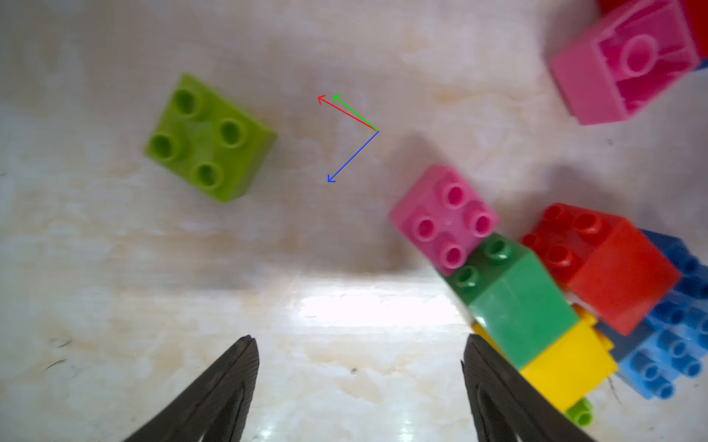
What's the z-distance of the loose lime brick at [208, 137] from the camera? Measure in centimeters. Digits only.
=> 8.5
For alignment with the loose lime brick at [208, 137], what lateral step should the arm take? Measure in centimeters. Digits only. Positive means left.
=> 5.1
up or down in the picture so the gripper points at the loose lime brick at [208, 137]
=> up
